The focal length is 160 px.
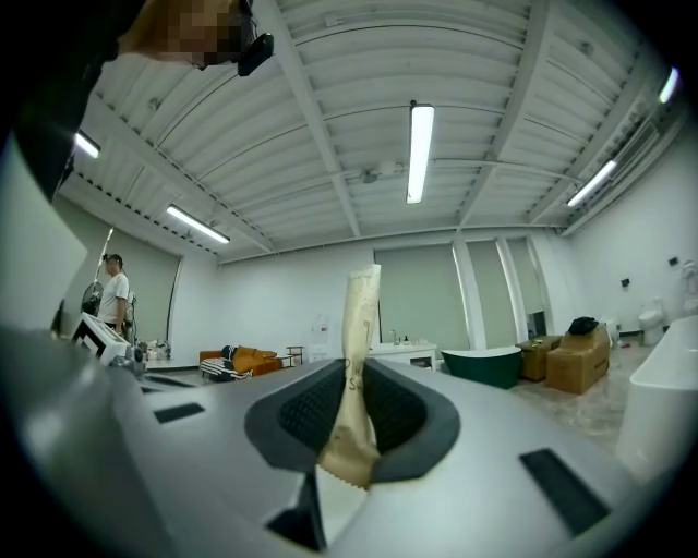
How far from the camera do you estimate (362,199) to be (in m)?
2.39

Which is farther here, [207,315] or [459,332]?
[207,315]

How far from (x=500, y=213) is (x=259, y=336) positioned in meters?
5.58

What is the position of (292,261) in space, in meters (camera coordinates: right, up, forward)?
(-1.353, 0.361, 3.505)

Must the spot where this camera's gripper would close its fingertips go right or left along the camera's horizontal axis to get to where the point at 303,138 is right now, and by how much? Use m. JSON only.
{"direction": "left", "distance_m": 0.524}

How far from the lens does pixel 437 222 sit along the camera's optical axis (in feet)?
9.21

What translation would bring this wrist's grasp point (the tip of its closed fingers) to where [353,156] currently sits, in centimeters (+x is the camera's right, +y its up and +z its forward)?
(0.6, 146.4, 156.0)

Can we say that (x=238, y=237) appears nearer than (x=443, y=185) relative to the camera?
No

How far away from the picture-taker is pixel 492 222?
2.56 metres

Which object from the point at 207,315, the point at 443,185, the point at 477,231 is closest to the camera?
the point at 443,185

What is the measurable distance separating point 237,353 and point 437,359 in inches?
154.81

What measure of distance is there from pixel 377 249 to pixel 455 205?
164.7cm

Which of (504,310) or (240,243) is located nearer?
(504,310)

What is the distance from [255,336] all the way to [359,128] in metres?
3.98

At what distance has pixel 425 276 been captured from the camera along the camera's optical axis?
2.96 metres

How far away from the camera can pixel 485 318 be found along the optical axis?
2483 mm

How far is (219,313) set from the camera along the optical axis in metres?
3.49

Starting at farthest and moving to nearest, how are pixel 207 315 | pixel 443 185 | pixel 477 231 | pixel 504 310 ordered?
pixel 207 315 > pixel 477 231 > pixel 504 310 > pixel 443 185

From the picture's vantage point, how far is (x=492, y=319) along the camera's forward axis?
2447 mm

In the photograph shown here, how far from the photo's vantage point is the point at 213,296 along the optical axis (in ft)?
11.68

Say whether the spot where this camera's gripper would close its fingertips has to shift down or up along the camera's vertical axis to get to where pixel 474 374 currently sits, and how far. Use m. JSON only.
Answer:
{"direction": "down", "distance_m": 1.237}

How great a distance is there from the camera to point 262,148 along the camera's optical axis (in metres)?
1.42

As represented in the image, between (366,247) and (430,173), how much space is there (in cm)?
177.7

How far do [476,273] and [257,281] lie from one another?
4.66 m

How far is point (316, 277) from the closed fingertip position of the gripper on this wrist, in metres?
3.26

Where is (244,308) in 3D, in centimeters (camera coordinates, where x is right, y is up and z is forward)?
(-253.3, -73.8, 338.1)

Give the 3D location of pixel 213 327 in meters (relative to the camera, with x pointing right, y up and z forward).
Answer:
(-3.624, -1.296, 3.382)
